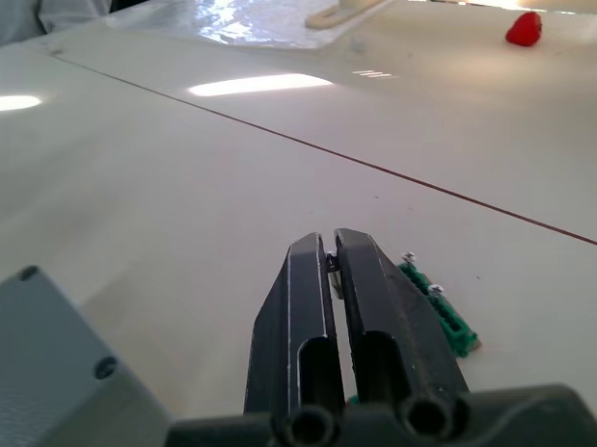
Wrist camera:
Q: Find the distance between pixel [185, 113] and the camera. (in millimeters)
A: 361 mm
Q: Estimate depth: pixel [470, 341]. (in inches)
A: 6.4 in
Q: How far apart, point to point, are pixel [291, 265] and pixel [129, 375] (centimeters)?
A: 7.8 cm
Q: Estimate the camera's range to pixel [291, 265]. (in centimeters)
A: 8.2 cm
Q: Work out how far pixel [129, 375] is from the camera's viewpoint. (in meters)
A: 0.121 m
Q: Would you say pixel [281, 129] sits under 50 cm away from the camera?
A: yes
